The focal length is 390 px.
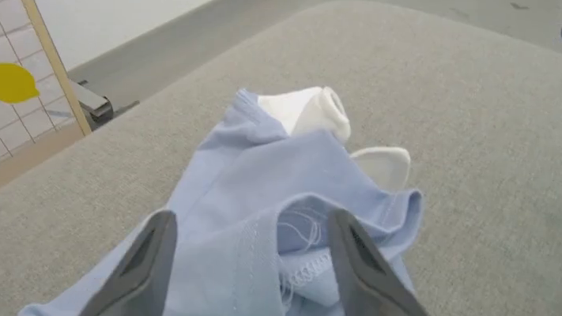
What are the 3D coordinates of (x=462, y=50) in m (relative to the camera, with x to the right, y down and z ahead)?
(0.173, -0.102, 0.402)

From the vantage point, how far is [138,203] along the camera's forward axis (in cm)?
24.0

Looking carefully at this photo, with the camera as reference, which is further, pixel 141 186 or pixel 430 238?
pixel 141 186

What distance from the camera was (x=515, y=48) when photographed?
410 millimetres

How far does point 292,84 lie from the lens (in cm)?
35.3

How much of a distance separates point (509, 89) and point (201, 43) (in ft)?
2.935

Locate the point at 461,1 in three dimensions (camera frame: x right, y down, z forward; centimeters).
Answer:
(53.4, -46.5, 125.6)

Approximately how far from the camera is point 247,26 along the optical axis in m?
1.156

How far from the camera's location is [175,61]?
3.382ft

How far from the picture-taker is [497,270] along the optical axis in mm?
211

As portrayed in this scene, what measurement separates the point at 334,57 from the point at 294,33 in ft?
0.239

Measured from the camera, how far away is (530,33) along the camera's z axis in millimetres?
1129

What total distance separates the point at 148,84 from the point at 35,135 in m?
0.323

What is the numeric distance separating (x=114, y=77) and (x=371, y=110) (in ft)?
2.778

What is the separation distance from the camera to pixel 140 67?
1.011 meters

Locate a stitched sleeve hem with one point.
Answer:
(307,264)

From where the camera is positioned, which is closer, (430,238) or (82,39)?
(430,238)

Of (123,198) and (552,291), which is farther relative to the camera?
(123,198)
